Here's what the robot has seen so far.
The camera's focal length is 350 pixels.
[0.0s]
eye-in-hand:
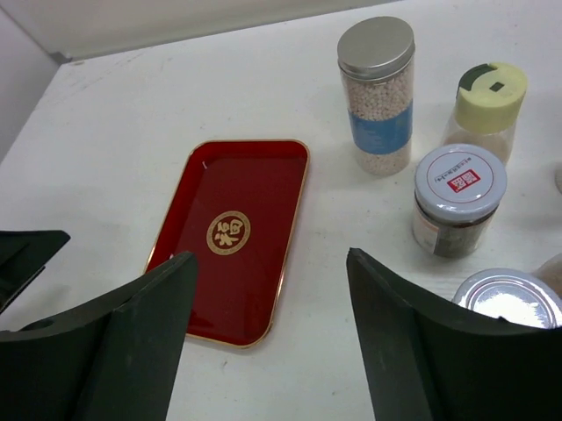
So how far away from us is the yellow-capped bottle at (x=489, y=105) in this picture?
It's about 10.1 inches away.

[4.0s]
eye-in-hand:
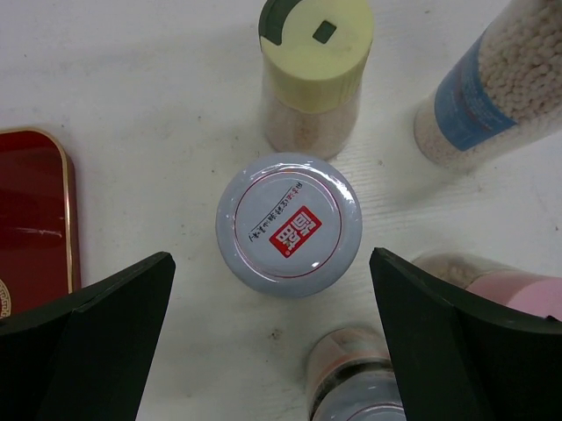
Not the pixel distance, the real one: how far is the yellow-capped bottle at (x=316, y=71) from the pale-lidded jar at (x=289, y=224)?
About 2.4 inches, straight-line.

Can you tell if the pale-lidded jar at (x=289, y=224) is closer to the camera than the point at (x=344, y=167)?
Yes.

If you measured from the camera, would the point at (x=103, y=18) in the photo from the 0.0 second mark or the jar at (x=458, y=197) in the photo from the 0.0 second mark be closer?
The jar at (x=458, y=197) in the photo from the 0.0 second mark, it seems.

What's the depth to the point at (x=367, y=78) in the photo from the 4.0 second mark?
About 9.7 inches.

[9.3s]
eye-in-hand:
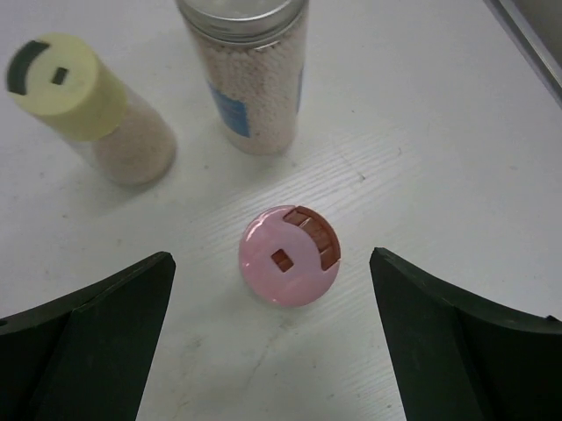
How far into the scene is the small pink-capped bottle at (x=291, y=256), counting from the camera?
6.1 inches from the camera.

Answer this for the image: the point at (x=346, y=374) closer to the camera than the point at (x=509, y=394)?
No.

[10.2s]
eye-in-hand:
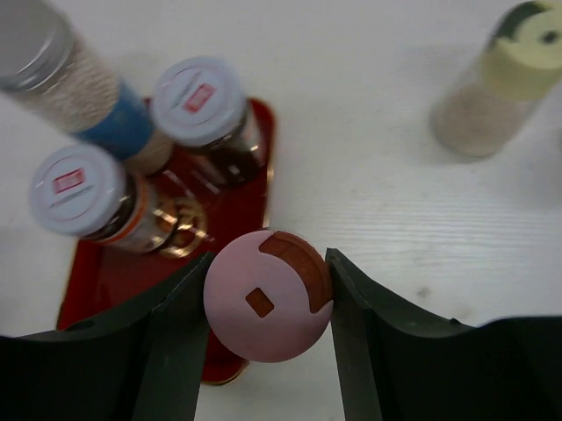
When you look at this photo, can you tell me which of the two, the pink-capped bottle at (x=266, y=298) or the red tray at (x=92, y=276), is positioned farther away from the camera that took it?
That would be the red tray.

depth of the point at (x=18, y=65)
The depth is 7.2 inches.

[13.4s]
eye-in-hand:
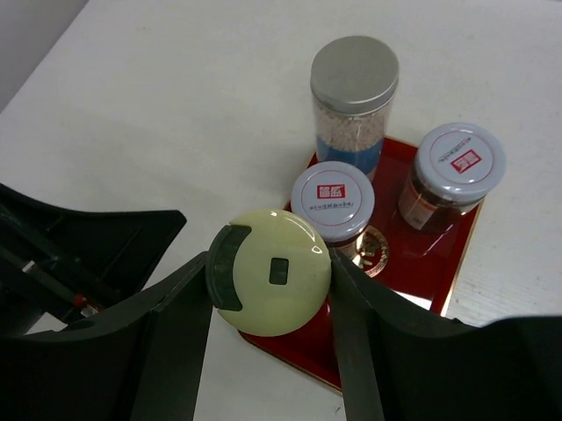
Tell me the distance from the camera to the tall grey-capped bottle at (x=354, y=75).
8.8 inches, roughly.

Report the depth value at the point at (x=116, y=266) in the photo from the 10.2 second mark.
It's roughly 12.1 inches from the lens.

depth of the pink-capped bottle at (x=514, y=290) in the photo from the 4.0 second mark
About 5.0 inches from the camera.

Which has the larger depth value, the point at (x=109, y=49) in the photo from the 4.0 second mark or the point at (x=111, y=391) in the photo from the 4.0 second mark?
I'd go with the point at (x=109, y=49) in the photo from the 4.0 second mark.

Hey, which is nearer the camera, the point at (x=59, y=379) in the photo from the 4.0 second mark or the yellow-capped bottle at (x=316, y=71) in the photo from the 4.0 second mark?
The point at (x=59, y=379) in the photo from the 4.0 second mark sits closer.

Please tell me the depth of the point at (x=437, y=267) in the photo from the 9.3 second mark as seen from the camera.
Roughly 10.3 inches from the viewpoint.

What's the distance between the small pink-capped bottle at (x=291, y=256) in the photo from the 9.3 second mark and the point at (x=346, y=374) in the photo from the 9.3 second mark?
About 5.5 inches apart.

